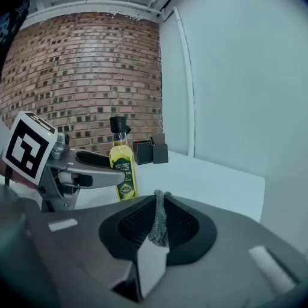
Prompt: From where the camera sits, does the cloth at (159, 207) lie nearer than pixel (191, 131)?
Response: yes

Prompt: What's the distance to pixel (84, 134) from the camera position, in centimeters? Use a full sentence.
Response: Measured from the camera, pixel (84, 134) is 61.9 cm away.

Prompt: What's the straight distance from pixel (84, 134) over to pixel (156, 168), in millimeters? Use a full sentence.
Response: The vector from pixel (84, 134) to pixel (156, 168) has a length of 619 mm.

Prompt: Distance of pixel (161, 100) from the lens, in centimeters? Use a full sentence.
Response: In this image, the depth of pixel (161, 100) is roughly 81.6 cm.

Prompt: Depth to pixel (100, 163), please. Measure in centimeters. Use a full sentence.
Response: Pixel (100, 163) is at a depth of 20.0 cm.

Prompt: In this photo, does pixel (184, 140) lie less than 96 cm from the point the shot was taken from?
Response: yes

